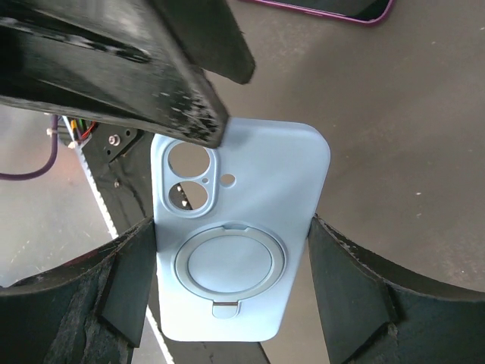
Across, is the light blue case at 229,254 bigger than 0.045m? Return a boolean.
True
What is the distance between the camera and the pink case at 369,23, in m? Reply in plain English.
From the lens, the pink case at 369,23 is about 0.223m away.
